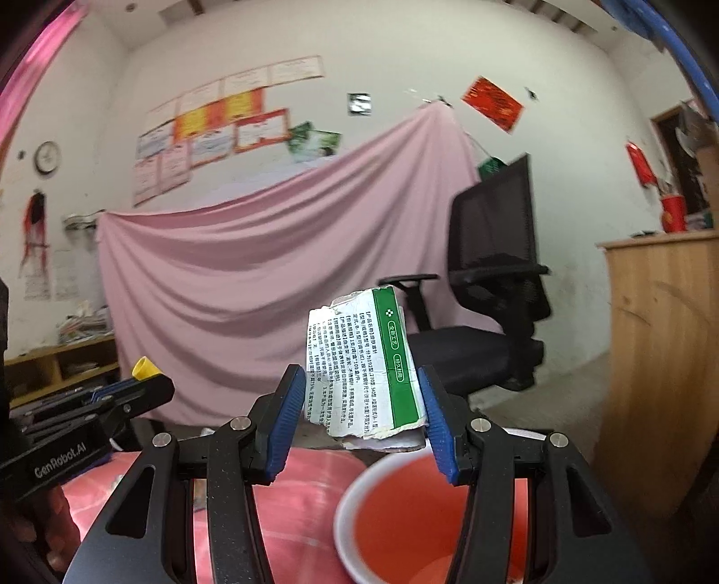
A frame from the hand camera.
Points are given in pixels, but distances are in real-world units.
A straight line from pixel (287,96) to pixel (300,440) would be 1.682m long.
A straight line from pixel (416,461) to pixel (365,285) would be 0.821m long.
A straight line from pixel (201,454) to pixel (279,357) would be 1.037m long.
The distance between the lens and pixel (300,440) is 1.150m.
